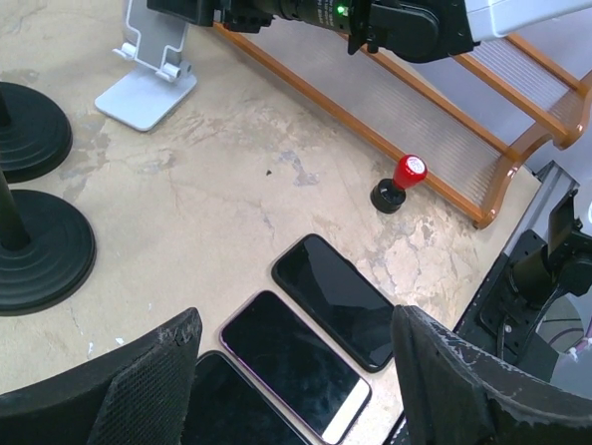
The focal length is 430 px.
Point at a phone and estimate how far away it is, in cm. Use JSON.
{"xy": [307, 376], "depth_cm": 39.2}
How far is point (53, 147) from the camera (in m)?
0.399
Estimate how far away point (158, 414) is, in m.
0.109
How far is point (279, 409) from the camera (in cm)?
36.6
